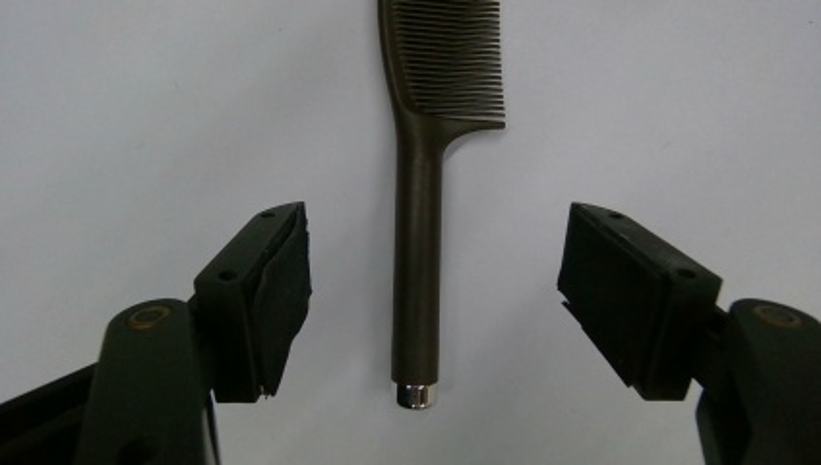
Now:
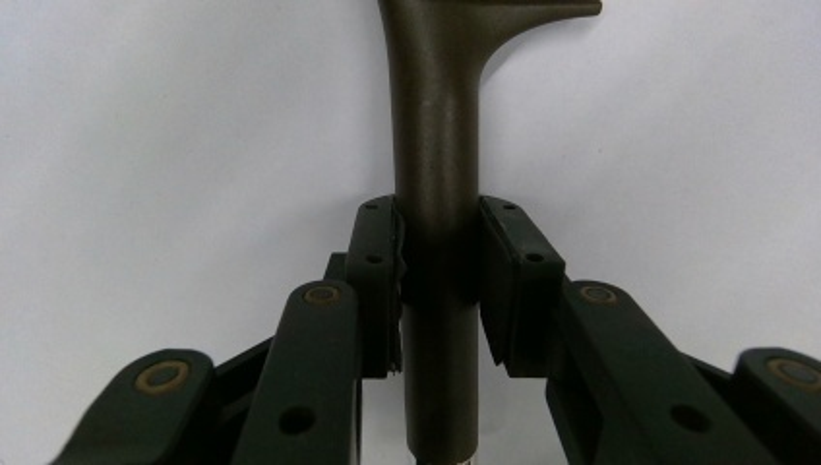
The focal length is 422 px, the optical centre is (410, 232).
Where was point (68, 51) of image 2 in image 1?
[220, 130]
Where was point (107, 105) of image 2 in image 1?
[234, 159]
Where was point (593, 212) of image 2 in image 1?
[509, 234]
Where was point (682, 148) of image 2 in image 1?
[556, 199]
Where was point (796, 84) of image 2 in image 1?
[609, 169]
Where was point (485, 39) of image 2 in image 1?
[446, 136]
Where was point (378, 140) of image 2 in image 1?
[387, 187]
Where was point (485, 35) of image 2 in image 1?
[446, 134]
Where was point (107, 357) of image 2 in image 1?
hidden
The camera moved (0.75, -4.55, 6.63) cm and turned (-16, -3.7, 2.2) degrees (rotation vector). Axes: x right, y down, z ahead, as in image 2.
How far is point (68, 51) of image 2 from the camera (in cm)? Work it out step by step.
Match in image 1: (220, 130)
Lens distortion: small
With the camera's turn undone = (220, 130) rotated by (16, 3.7, -2.2) degrees = (226, 6)
Shift in x = 226 - 68 = 158 px
Pixels from centre = 226 - 410 = -184 px
Depth = (focal length * move right - pixels from centre * move ahead) / shift = (422 * 0.75 - (-184) * 6.63) / 158 = (316.5 - (-1219.92)) / 158 = 1536.42 / 158 = 9.7 cm
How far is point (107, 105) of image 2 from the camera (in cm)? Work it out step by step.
Match in image 1: (234, 159)
Lens distortion: small
With the camera's turn undone = (234, 159) rotated by (16, 3.7, -2.2) degrees = (246, 39)
Shift in x = 246 - 107 = 139 px
Pixels from centre = 246 - 410 = -164 px
Depth = (focal length * move right - pixels from centre * move ahead) / shift = (422 * 0.75 - (-164) * 6.63) / 139 = (316.5 - (-1087.32)) / 139 = 1403.82 / 139 = 10.1 cm
